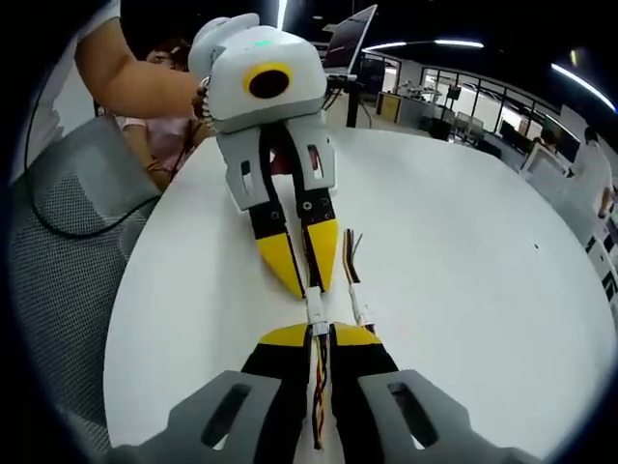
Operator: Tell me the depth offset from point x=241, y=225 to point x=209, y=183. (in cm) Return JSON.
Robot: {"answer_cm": 6}
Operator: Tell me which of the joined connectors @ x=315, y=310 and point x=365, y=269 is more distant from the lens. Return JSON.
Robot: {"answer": "point x=365, y=269"}
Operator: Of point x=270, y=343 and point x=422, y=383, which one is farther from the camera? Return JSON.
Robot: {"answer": "point x=270, y=343"}
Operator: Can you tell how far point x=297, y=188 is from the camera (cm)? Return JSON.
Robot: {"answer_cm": 14}
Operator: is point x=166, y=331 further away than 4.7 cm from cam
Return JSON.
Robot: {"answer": true}
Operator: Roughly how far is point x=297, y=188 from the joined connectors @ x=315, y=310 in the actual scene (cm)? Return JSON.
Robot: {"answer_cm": 8}
